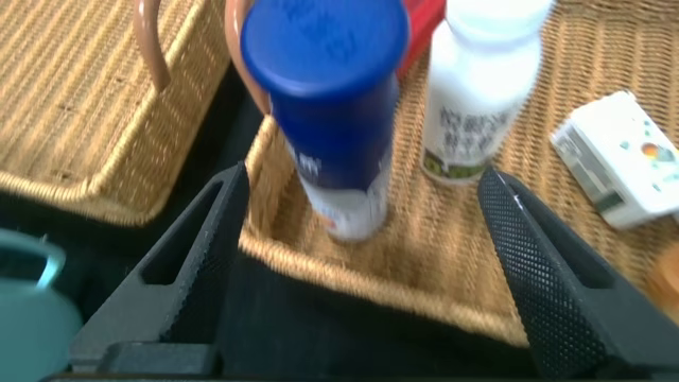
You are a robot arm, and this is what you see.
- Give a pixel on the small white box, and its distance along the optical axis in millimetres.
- (620, 159), 219 mm
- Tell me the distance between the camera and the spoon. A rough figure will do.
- I'd need a view that shows the spoon, and this one doesn't.
